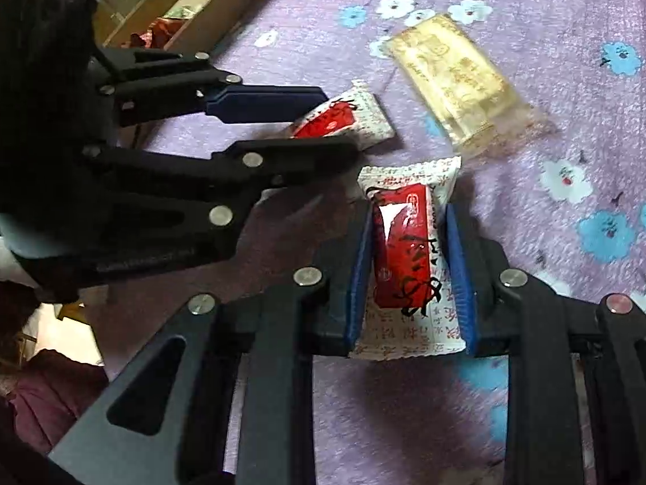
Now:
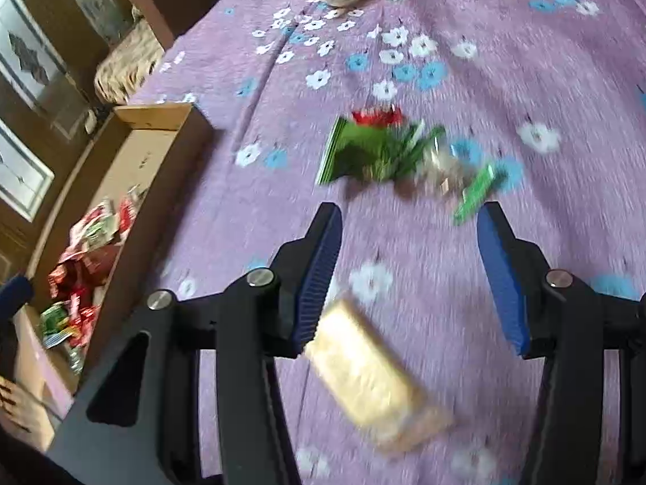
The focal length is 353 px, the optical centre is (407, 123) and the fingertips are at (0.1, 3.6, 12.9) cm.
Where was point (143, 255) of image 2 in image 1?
[222, 23]
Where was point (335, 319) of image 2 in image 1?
[432, 25]
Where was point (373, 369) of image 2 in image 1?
[466, 64]
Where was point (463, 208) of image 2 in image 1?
out of view
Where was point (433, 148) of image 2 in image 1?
out of view
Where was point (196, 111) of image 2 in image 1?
out of view
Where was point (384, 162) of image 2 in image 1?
out of view
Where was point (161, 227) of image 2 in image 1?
[245, 6]
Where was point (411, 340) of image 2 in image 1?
[506, 54]
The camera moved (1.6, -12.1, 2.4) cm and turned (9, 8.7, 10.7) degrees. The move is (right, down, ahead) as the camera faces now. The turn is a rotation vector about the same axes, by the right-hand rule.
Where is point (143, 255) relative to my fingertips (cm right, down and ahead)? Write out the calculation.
Match in image 1: (222, 23)
Lens distortion: too large to triangulate
Estimated depth ≈ 21.3 cm
Right of the camera ≈ -21.6 cm
Down from the camera ≈ 10.7 cm
From the fingertips = (right, down, depth) − fingertips = (-21.6, 10.7, 21.3) − (0.1, 3.6, 12.9) = (-21.7, 7.1, 8.4) cm
Would the fingertips close on that exact spot? no
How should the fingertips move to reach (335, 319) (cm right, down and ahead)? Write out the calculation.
Match in image 1: (432, 25)
Lens distortion: too large to triangulate
Estimated depth ≈ 15.9 cm
Right of the camera ≈ -3.7 cm
Down from the camera ≈ 10.1 cm
From the fingertips = (right, down, depth) − fingertips = (-3.7, 10.1, 15.9) − (0.1, 3.6, 12.9) = (-3.8, 6.5, 3.0) cm
Would the fingertips close on that exact spot? no
